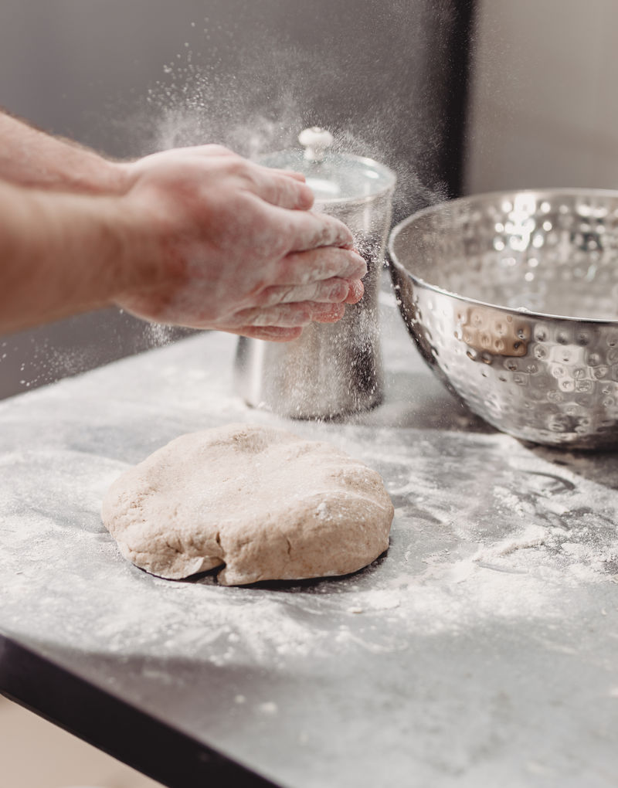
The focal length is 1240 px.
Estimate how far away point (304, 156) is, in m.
1.00
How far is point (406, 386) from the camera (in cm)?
115.3
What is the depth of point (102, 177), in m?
0.77
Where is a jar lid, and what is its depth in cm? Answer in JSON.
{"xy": [334, 168], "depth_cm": 100.0}
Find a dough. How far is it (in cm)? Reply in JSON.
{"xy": [249, 509], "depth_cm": 87.1}
